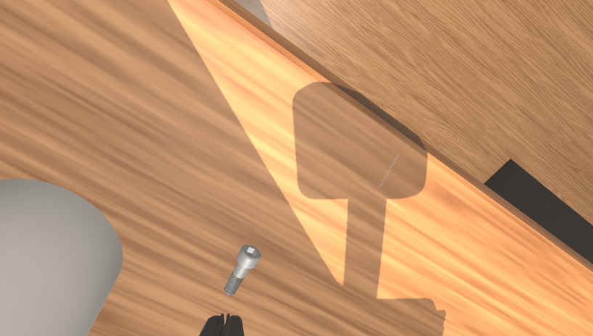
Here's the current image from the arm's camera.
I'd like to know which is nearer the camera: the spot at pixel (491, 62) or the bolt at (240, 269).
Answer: the bolt at (240, 269)
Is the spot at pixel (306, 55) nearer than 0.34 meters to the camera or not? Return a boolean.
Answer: true
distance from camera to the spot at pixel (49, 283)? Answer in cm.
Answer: 12.4 centimeters
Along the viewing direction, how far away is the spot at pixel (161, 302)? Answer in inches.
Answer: 7.3 inches
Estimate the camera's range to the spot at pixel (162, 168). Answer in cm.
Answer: 15.1 centimeters
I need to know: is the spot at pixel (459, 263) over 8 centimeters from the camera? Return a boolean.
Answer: true
